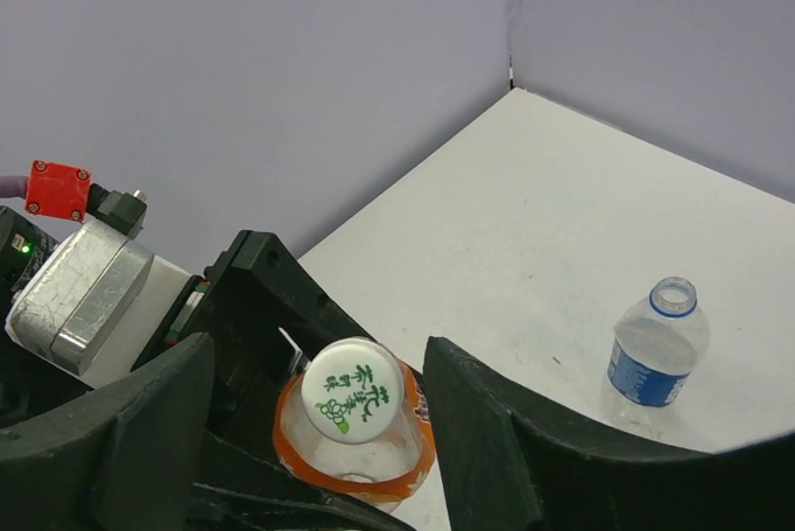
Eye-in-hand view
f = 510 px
[request] Suppose a radar at the camera lens pinged once. Would the echo off the short bottle @ column 662, row 329 arrive after the echo off the white cap @ column 353, row 376?
[reply] Yes
[request] A robot reported the white cap @ column 353, row 376 as the less distant object compared with the short bottle @ column 662, row 329. Was that report accurate?
[reply] Yes
[request] If a visual-servo error is the white cap @ column 353, row 376's pixel position minus the short bottle @ column 662, row 329's, does the x part of that error point left or right?
[reply] Left
[request] Camera's view: is leftward or rightward the way to push the short bottle @ column 662, row 329 so it ends up touching the white cap @ column 353, row 376?
[reply] Leftward
